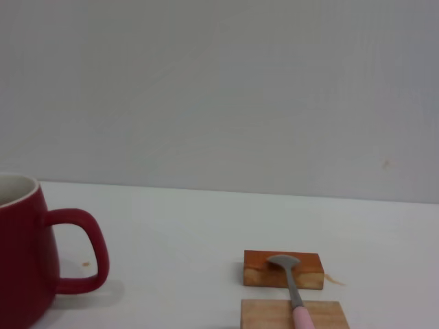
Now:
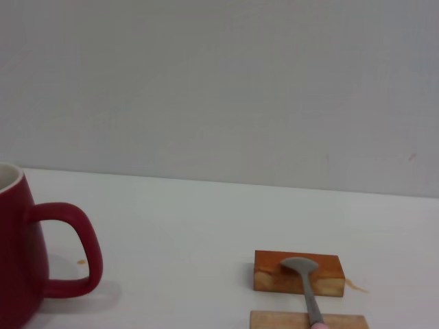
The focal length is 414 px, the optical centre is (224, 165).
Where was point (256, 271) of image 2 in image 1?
[245, 268]
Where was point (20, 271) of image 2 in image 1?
[37, 269]
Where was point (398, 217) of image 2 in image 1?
[374, 219]
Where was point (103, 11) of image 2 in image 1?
[100, 34]
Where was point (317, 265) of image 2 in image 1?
[299, 261]
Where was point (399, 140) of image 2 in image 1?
[373, 149]
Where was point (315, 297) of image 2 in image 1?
[298, 290]
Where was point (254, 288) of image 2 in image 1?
[244, 284]
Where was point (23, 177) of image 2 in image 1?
[39, 187]
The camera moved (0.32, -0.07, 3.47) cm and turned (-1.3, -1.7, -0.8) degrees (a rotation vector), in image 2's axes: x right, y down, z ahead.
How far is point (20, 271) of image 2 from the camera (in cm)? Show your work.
Same point in image 1: (37, 269)
Lens distortion: small
Without the rotation = (37, 269) rotated by (1.3, 1.7, 0.8) degrees = (51, 255)
Shift in x = 51 - 20 = 31 px
Pixels from centre = 51 - 224 = -173 px
Depth = (focal length · move right - pixels from centre · move ahead) / shift = (414 · 0.32 - (-173) · 3.47) / 31 = (132.48 - (-600.31)) / 31 = 732.79 / 31 = 23.6 cm
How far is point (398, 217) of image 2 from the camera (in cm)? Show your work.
Same point in image 1: (374, 219)
Lens distortion: small
Without the rotation = (374, 219) rotated by (1.3, 1.7, 0.8) degrees = (387, 212)
Shift in x = 387 - 398 = -11 px
Pixels from centre = 387 - 224 = 163 px
Depth = (focal length · move right - pixels from centre · move ahead) / shift = (414 · 0.32 - 163 · 3.47) / (-11) = (132.48 - 565.61) / (-11) = -433.13 / (-11) = 39.4 cm
